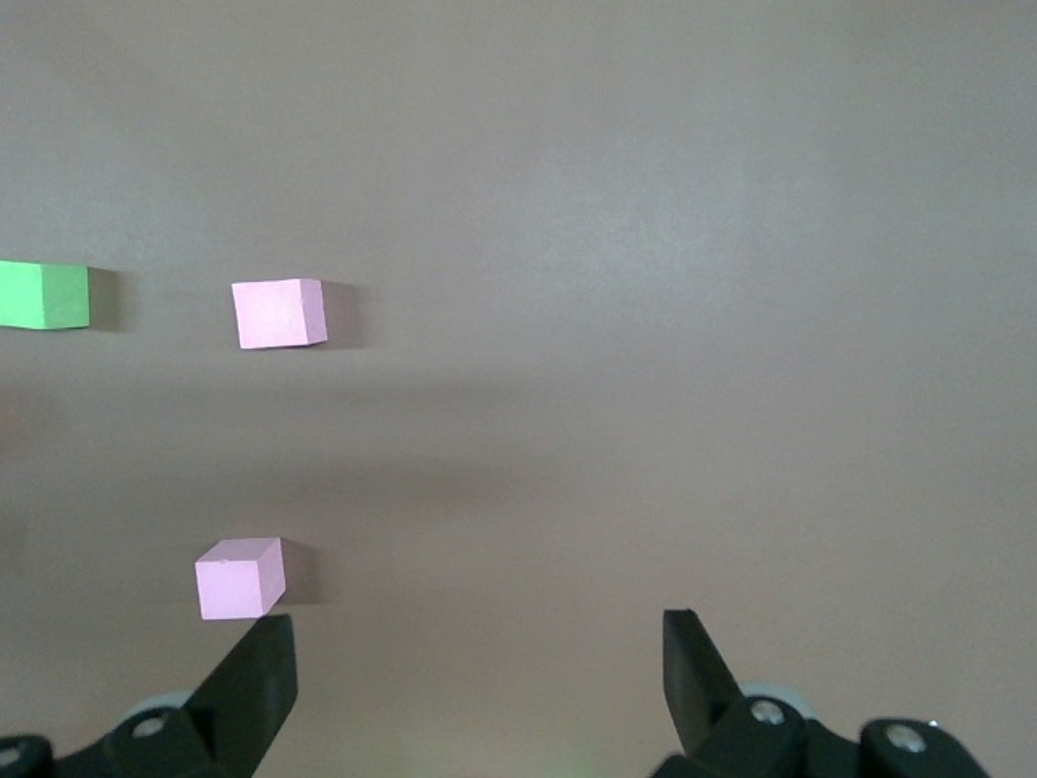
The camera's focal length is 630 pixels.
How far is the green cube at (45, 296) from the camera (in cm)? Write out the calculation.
True size ≈ 5.9 cm
Opposite edges: (45, 263), (45, 329)
Apparent size = 329 - 263 = 66 px
Depth = focal length * true size / apparent size = 630 * 5.9 / 66 = 56.3 cm
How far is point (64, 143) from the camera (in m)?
0.604
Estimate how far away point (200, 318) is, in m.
0.627
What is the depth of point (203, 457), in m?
0.648
